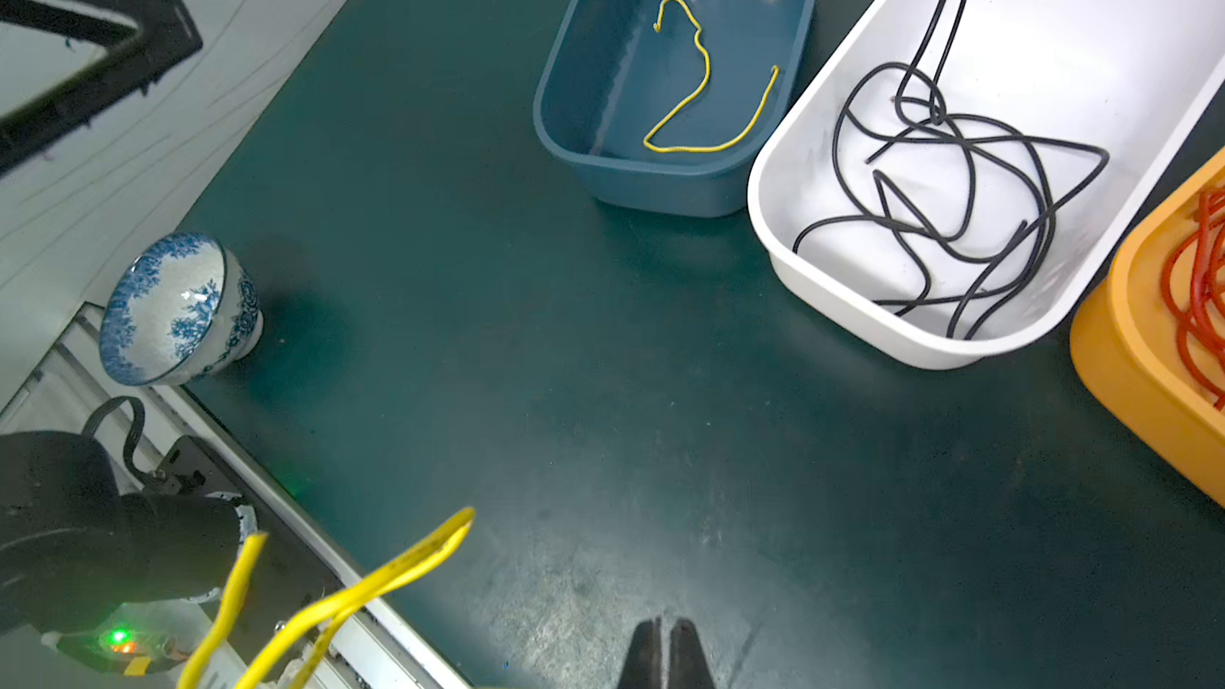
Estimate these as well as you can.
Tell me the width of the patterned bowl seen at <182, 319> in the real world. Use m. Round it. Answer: About 0.12 metres, judging by the image.
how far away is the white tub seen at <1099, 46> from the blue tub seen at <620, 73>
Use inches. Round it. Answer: ~12 inches
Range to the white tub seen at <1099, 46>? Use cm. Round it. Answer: I'd estimate 29 centimetres.
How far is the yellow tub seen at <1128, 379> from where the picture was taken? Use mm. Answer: Depth: 218 millimetres.
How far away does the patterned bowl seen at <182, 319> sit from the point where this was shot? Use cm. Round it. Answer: About 41 centimetres.
